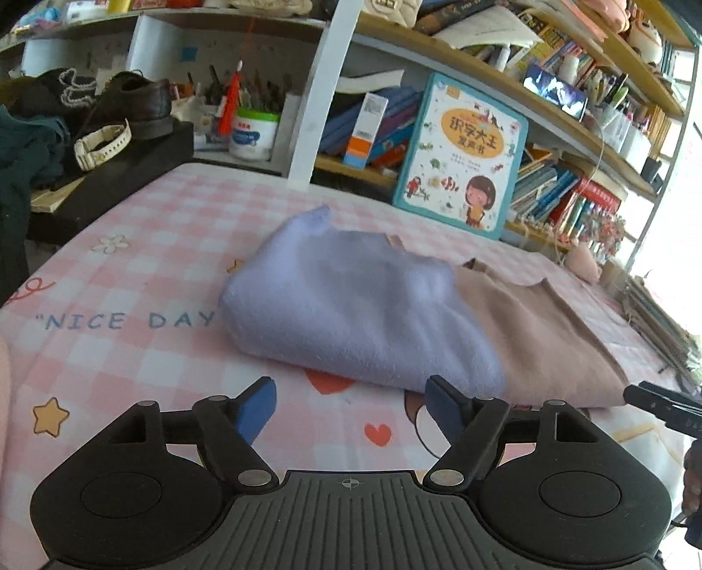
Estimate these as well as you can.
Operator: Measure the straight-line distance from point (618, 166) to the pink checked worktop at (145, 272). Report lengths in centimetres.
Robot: about 93.7 cm
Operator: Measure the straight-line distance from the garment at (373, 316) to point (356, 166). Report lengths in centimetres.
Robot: about 43.3 cm
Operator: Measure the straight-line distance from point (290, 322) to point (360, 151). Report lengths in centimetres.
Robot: about 46.1 cm
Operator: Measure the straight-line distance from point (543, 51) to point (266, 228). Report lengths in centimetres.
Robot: about 69.7 cm
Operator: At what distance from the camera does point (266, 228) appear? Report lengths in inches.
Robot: about 13.7 in
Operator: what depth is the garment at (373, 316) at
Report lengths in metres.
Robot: about 0.207 m
